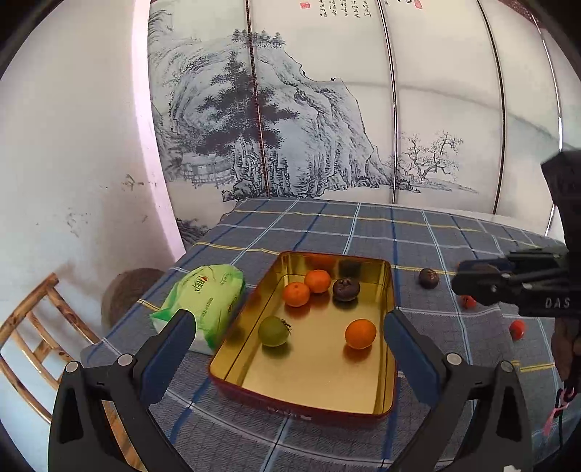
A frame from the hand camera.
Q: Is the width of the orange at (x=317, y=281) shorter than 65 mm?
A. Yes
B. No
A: A
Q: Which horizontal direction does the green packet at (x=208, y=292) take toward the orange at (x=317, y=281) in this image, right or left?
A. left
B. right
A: B
